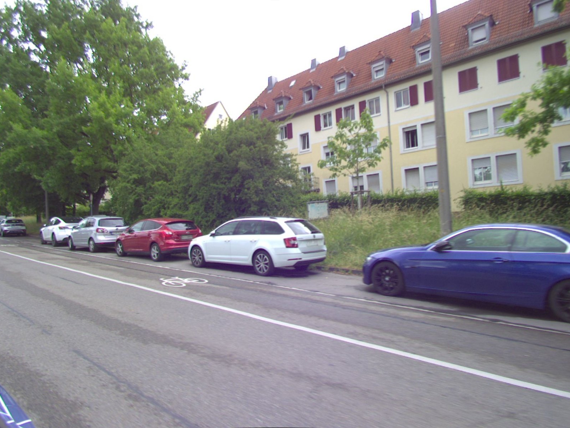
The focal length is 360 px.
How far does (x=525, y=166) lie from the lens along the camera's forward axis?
20.1 meters

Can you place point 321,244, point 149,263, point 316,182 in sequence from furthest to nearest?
point 316,182 → point 149,263 → point 321,244

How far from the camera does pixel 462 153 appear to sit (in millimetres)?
22227

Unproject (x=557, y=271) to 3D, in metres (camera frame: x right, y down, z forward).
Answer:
(3.76, 0.77, 5.00)

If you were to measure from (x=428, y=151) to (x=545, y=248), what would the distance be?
64.8ft

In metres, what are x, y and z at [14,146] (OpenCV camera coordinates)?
(-18.73, -4.54, 24.19)

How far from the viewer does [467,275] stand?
18.7 ft

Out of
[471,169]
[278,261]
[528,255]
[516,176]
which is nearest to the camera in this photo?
[528,255]

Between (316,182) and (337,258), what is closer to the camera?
(337,258)

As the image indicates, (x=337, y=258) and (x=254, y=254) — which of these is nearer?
(x=254, y=254)

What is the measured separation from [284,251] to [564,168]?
1872 centimetres

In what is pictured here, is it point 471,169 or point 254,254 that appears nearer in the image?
point 254,254

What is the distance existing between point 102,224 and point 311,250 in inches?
440

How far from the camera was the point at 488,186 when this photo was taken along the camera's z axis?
69.9ft

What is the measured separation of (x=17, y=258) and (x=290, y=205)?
434 inches

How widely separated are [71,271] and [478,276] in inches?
388

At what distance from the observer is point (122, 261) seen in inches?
471

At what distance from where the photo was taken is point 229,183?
50.0 ft

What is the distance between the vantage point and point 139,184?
67.3ft

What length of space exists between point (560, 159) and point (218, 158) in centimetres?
1788

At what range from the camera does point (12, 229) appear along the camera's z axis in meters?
30.7

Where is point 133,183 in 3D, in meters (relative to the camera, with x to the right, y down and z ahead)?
(-8.38, -1.62, 19.48)

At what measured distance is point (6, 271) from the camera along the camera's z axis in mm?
9939
